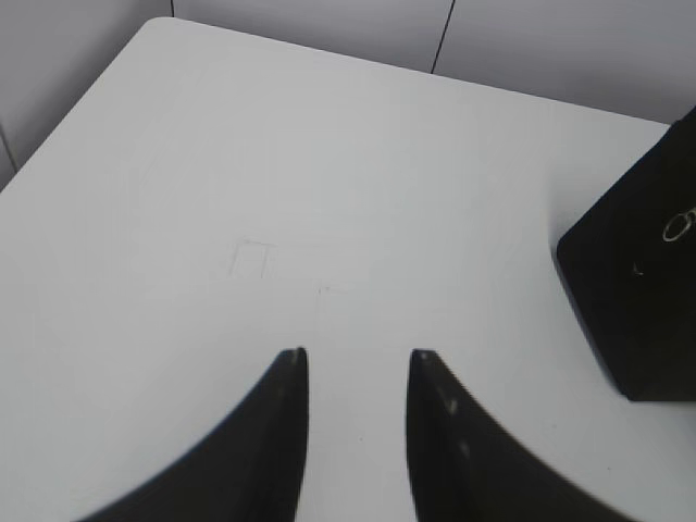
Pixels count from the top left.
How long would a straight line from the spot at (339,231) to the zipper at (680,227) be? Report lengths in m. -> around 0.240 m
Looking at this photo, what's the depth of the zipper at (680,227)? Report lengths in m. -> around 0.335 m
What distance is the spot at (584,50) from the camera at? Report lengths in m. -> around 0.665 m
